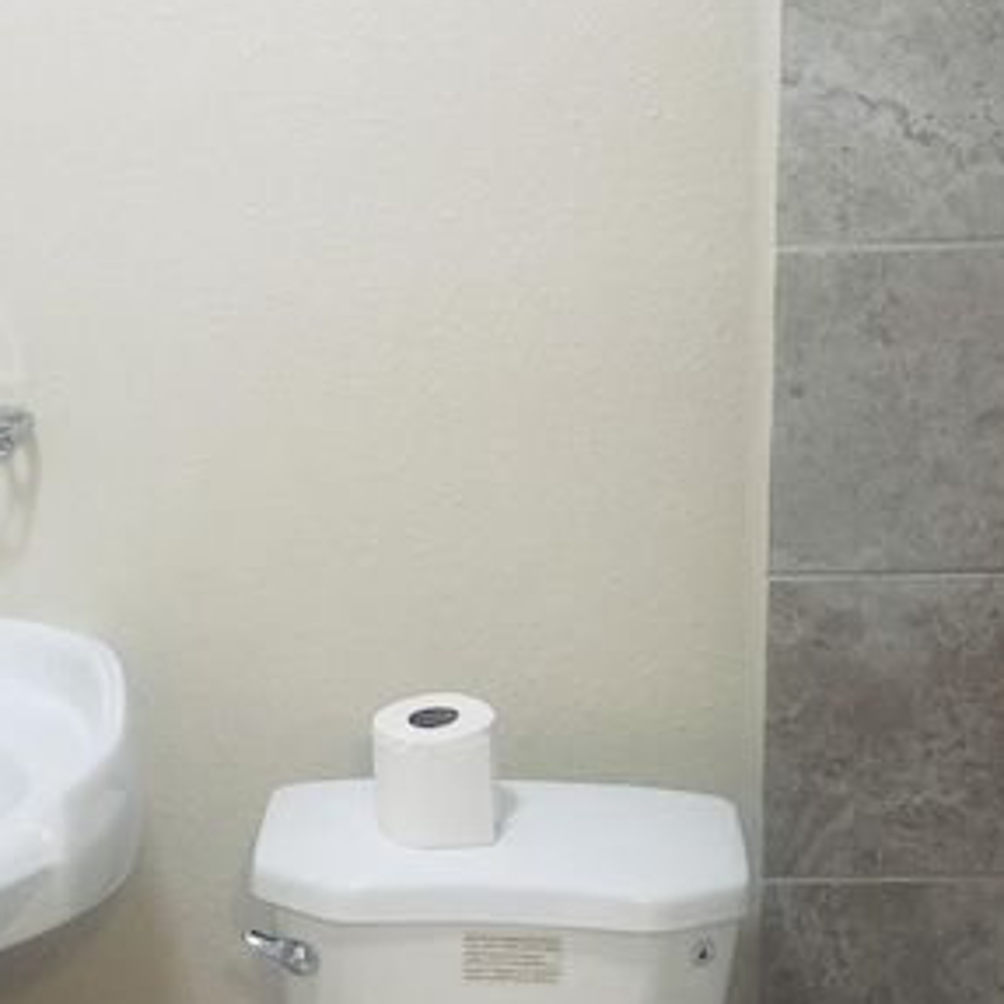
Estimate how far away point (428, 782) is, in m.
1.766
